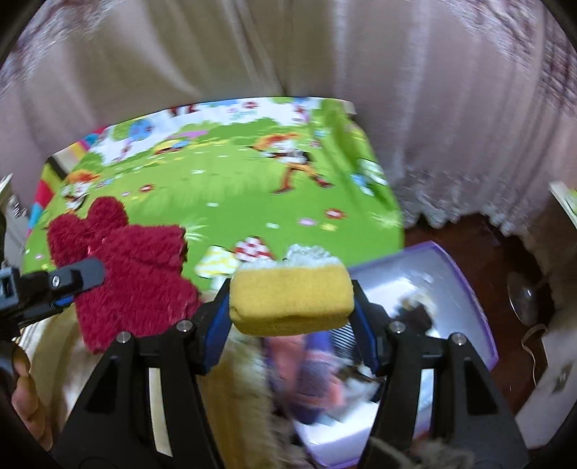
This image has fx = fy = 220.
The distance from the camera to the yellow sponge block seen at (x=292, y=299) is 9.9 cm.
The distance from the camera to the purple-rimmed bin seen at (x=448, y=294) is 30.5 cm.
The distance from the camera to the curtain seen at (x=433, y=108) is 58.5 cm.
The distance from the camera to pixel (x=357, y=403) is 20.3 cm.
